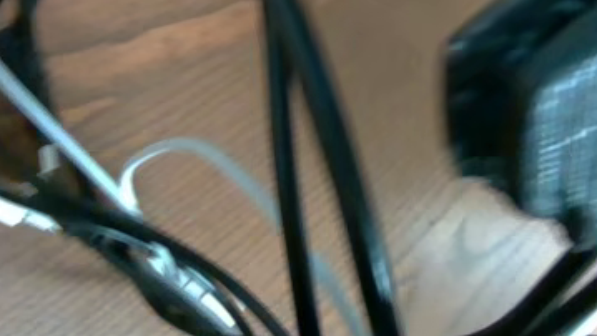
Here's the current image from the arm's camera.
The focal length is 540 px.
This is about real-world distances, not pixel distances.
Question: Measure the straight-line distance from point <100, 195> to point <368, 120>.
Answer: 0.17 m

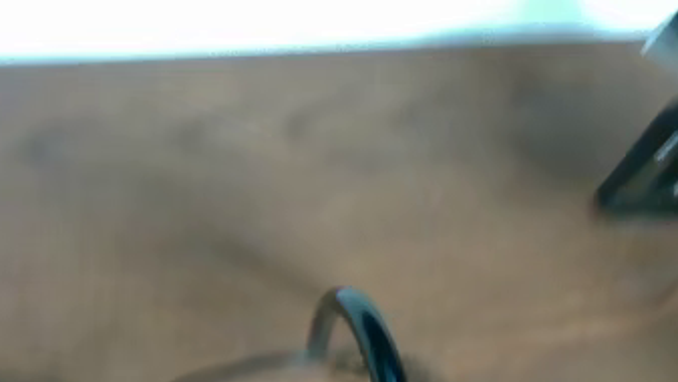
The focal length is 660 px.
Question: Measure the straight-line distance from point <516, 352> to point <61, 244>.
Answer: 0.35 m

